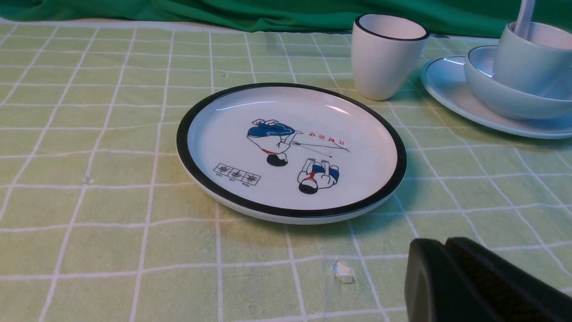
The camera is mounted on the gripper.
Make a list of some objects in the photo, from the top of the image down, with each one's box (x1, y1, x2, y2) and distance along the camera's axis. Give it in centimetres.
white spoon: [513, 0, 535, 39]; 41.6 cm
light blue cup: [492, 22, 572, 99]; 39.1 cm
light blue bowl: [464, 46, 572, 119]; 40.6 cm
light blue plate: [421, 56, 572, 139]; 48.2 cm
white plate black rim: [176, 82, 407, 218]; 29.8 cm

